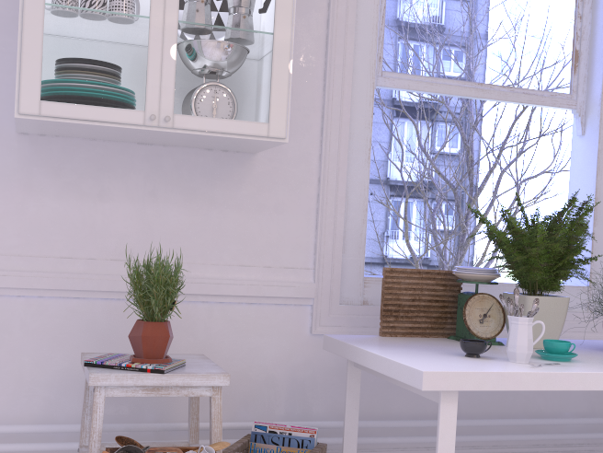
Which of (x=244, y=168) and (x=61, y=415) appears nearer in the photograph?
(x=61, y=415)

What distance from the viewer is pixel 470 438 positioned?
10.3 feet

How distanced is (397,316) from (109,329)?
39.1 inches

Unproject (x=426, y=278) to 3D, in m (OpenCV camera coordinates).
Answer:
(0.43, 0.18, 2.83)

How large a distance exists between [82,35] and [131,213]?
669 mm

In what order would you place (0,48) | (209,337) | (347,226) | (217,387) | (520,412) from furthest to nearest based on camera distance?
1. (520,412)
2. (347,226)
3. (209,337)
4. (0,48)
5. (217,387)

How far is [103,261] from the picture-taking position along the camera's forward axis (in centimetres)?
278

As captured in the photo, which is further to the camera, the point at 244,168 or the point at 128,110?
the point at 244,168

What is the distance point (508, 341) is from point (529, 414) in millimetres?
1147

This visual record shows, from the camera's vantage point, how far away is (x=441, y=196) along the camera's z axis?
5130mm

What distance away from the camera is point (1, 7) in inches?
106

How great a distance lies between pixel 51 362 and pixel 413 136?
4634 millimetres

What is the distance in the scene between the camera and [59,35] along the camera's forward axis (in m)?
2.36

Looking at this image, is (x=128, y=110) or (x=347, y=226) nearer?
(x=128, y=110)

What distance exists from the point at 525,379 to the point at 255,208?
1.21m

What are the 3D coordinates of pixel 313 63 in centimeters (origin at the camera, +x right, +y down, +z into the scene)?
(4, -59, 302)

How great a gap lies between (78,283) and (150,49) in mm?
832

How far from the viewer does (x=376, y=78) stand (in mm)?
3245

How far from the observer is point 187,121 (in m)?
2.48

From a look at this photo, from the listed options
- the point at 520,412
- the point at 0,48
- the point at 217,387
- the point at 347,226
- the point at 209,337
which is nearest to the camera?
the point at 217,387

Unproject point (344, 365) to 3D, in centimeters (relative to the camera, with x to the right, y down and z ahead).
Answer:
(16, 52, 306)

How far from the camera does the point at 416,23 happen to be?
3.32m

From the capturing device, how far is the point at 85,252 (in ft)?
9.07
